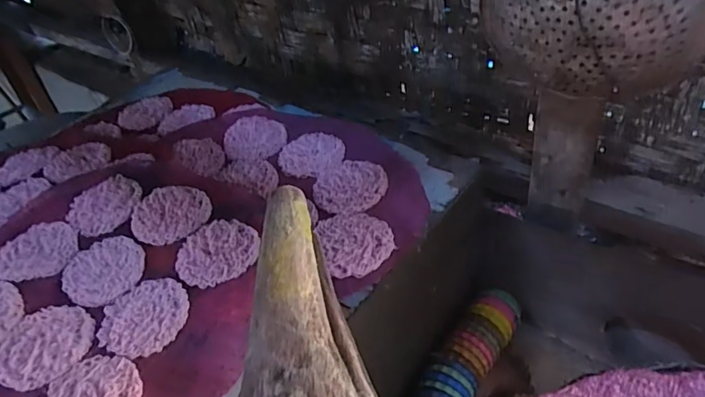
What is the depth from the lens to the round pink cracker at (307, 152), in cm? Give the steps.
Edges: (283, 172), (340, 139)
Actual size across the line of sight ≈ 7.9 cm
Size in the image = √((340 − 283)² + (172 − 139)²) = 66 px
Focal length ≈ 500 px
Distance = focal length × actual size / size in the image = 500 × 7.9 / 66 = 59.8 cm
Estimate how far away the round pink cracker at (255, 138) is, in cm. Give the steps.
Edges: (223, 138), (287, 138)
Actual size across the line of sight ≈ 8.0 cm
Size in the image = 287 − 223 = 64 px
Distance = focal length × actual size / size in the image = 500 × 8.0 / 64 = 62.5 cm
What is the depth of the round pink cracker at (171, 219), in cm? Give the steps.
Edges: (131, 215), (210, 215)
Actual size across the line of sight ≈ 8.5 cm
Size in the image = 210 − 131 = 79 px
Distance = focal length × actual size / size in the image = 500 × 8.5 / 79 = 53.8 cm
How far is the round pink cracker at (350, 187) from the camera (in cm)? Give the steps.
Edges: (312, 187), (388, 187)
Actual size across the line of sight ≈ 8.2 cm
Size in the image = 388 − 312 = 76 px
Distance = focal length × actual size / size in the image = 500 × 8.2 / 76 = 53.9 cm
